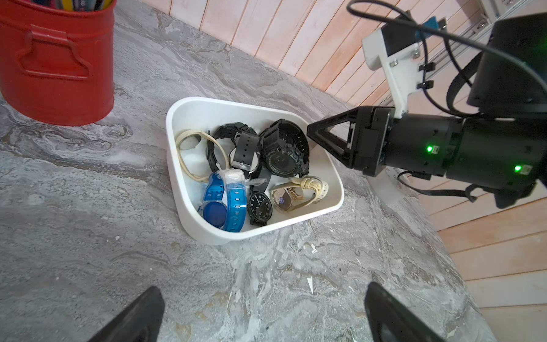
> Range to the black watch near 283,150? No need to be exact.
around 27 centimetres
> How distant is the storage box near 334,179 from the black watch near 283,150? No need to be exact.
around 10 centimetres
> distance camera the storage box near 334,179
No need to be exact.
around 32 centimetres
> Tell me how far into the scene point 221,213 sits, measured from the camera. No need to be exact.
around 21 centimetres
